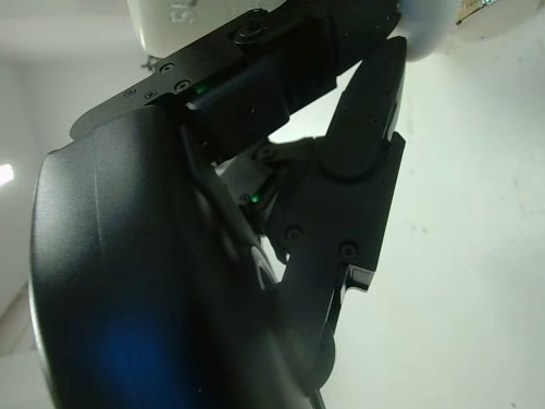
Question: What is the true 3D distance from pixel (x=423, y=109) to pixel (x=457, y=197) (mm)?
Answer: Around 56 millimetres, point to point.

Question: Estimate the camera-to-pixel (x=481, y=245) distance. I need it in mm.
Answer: It's roughly 172 millimetres from the lens.

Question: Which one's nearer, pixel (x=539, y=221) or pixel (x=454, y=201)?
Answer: Pixel (x=539, y=221) is closest.

